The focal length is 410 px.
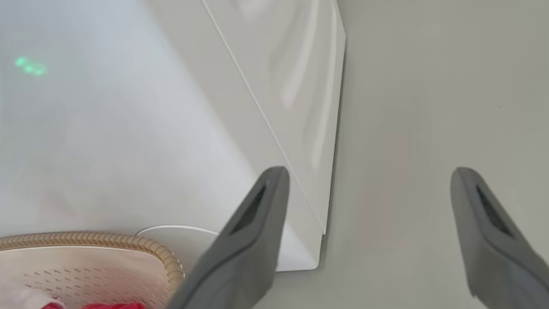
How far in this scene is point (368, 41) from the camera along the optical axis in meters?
0.709

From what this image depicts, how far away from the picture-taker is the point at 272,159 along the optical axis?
1.120 ft

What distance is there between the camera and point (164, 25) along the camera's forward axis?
227 millimetres

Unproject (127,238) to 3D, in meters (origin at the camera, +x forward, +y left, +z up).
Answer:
(0.392, 0.127, -0.074)

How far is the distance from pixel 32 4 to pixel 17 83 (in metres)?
0.066

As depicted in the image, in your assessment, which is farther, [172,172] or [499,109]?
[499,109]

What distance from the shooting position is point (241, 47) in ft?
0.993

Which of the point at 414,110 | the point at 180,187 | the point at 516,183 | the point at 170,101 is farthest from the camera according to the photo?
the point at 414,110

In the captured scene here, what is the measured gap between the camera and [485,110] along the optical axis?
20.36 inches

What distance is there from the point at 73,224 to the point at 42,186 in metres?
0.060

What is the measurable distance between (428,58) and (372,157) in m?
0.218

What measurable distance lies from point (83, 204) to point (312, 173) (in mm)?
207

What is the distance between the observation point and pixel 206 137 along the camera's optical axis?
0.288 meters

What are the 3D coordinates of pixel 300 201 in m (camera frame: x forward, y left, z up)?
(0.392, -0.024, -0.045)

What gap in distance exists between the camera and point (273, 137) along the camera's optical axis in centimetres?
34.9

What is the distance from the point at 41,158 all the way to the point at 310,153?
9.07 inches

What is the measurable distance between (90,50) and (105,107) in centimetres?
4.6

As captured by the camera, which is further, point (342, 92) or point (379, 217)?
point (342, 92)

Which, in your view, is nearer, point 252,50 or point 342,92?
point 252,50

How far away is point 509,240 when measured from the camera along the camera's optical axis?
7.6 centimetres

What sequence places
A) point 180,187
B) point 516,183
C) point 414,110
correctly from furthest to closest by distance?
point 414,110 → point 516,183 → point 180,187

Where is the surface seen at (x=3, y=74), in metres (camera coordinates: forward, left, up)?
(0.273, 0.158, 0.048)

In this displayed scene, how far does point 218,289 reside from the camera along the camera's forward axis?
7.5 cm
